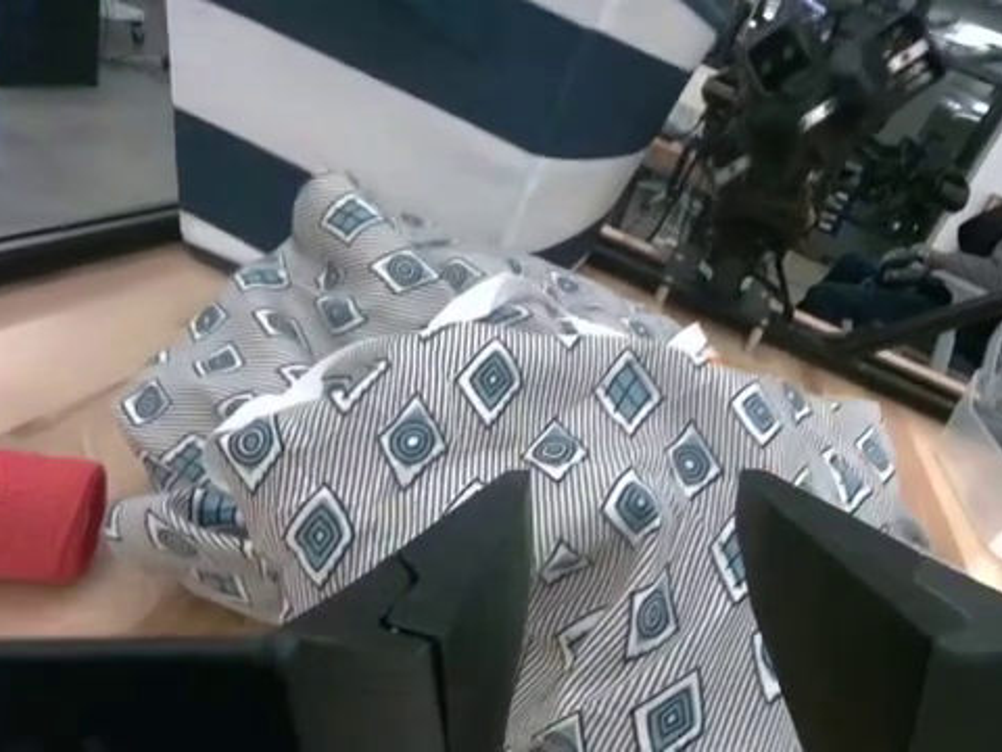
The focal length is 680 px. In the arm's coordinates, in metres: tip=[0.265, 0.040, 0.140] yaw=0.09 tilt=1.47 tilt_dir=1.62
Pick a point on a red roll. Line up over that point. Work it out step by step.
Red roll: pixel (5, 504)
Where the gripper would land: below the image
Offset right in the image ≈ -0.157 m
Offset up in the image ≈ 0.078 m
Image right, in the arm's axes = (cos(yaw), sin(yaw)) = (cos(0.09), sin(0.09)) = (0.996, 0.090)
Image up, in the arm's axes = (-sin(yaw), cos(yaw)) = (-0.090, 0.996)
Move = offset right × image right + offset up × image up = -0.157 × (0.996, 0.090) + 0.078 × (-0.090, 0.996) = (-0.163, 0.064) m
New position = tip + move = (0.265, 0.040) + (-0.163, 0.064) = (0.102, 0.104) m
Length of the move = √((-0.163)² + 0.064²) = 0.175 m
Already lined up (within 0.02 m)? 0.175 ≥ 0.02, so no
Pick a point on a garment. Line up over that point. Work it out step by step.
Garment: pixel (358, 389)
Where the gripper would land: below the image
Offset right in the image ≈ -0.059 m
Offset up in the image ≈ 0.061 m
Image right, in the arm's axes = (cos(yaw), sin(yaw)) = (cos(0.09), sin(0.09)) = (0.996, 0.090)
Image up, in the arm's axes = (-sin(yaw), cos(yaw)) = (-0.090, 0.996)
Move = offset right × image right + offset up × image up = -0.059 × (0.996, 0.090) + 0.061 × (-0.090, 0.996) = (-0.064, 0.055) m
New position = tip + move = (0.265, 0.040) + (-0.064, 0.055) = (0.201, 0.095) m
Length of the move = √((-0.064)² + 0.055²) = 0.084 m
Already lined up (within 0.02 m)? 0.084 ≥ 0.02, so no
